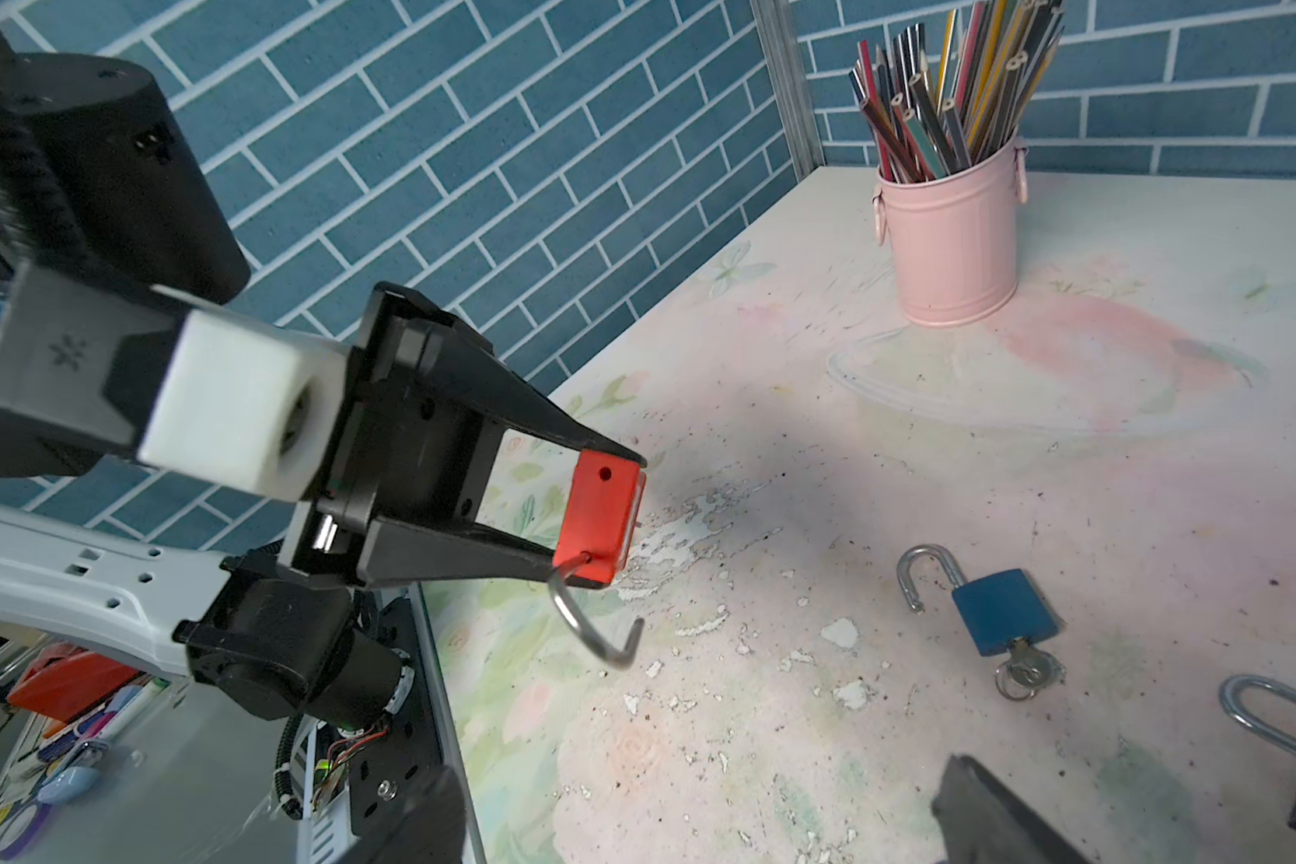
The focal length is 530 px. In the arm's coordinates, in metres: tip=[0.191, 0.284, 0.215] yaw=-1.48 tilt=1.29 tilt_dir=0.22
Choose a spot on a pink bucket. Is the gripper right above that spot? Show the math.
Pink bucket: at (958, 242)
Spot straight below the gripper: below the picture
Error right in the picture ≈ 0.162 m
Error up in the picture ≈ 0.362 m
Picture right, in the arm's axes = (cos(yaw), sin(yaw)) = (cos(-1.48), sin(-1.48)) = (0.091, -0.996)
Picture up, in the arm's axes = (-sin(yaw), cos(yaw)) = (0.996, 0.091)
Move = error right × picture right + error up × picture up = 0.162 × (0.091, -0.996) + 0.362 × (0.996, 0.091) = (0.375, -0.128) m
New position = tip + move = (0.191, 0.284) + (0.375, -0.128) = (0.566, 0.156) m
Length of the move = √(0.375² + (-0.128)²) = 0.396 m
Lined up (within 0.02 m)? 0.396 ≥ 0.02, so no
